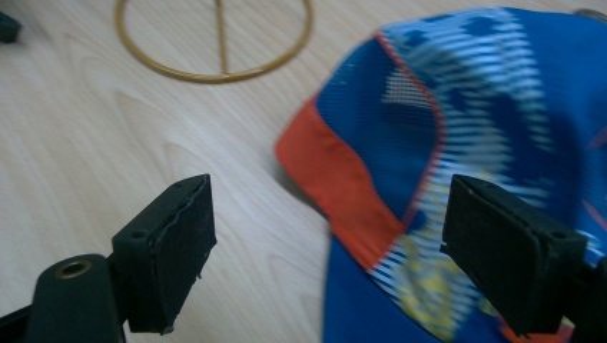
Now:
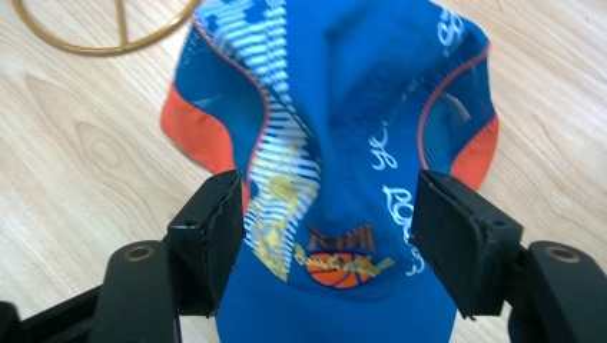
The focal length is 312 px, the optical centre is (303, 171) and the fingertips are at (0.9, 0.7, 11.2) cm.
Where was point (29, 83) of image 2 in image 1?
[118, 100]
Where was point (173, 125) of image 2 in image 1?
[295, 150]
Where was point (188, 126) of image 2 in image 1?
[313, 153]
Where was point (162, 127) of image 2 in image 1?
[276, 154]
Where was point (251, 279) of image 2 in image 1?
[391, 339]
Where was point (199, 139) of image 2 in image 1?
[321, 169]
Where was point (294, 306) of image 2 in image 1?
out of view
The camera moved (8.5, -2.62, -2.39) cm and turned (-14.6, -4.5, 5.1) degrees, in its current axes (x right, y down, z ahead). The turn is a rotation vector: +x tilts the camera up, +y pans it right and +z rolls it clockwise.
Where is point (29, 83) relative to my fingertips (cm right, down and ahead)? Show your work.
In image 1: (118, 100)
Lens distortion: small
Corrected for the turn = (118, 100) rotated by (14.6, 4.5, -5.1) degrees = (126, 32)
Shift in x = 126 - 29 = 97 px
Pixels from centre = 126 - 303 = -177 px
Depth = (focal length · move right - pixels from centre · move ahead) / shift = (312 · 8.5 - (-177) · (-2.39)) / 97 = (2652 - 423.03) / 97 = 2228.97 / 97 = 23.0 cm
Right of the camera ≈ -20.4 cm
Down from the camera ≈ -6.5 cm
Offset = (right, down, depth) - fingertips = (-20.4, -6.5, 23.0) - (0.9, 0.7, 11.2) = (-21.3, -7.2, 11.8) cm
Between the fingers? no
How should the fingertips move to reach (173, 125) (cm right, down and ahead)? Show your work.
In image 1: (295, 150)
Lens distortion: small
Corrected for the turn = (295, 150) rotated by (14.6, 4.5, -5.1) degrees = (314, 67)
Shift in x = 314 - 173 = 141 px
Pixels from centre = 314 - 303 = 11 px
Depth = (focal length · move right - pixels from centre · move ahead) / shift = (312 · 8.5 - 11 · (-2.39)) / 141 = (2652 - (-26.29)) / 141 = 2678.29 / 141 = 19.0 cm
Right of the camera = (x - centre x) · depth / focal length = (173 - 303) · 19.0 / 312 = -7.9 cm
Down from the camera = (y - centre y) · depth / focal length = (125 - 171) · 19.0 / 312 = -2.8 cm
Offset = (right, down, depth) - fingertips = (-7.9, -2.8, 19.0) - (0.9, 0.7, 11.2) = (-8.8, -3.5, 7.8) cm
Between the fingers? no
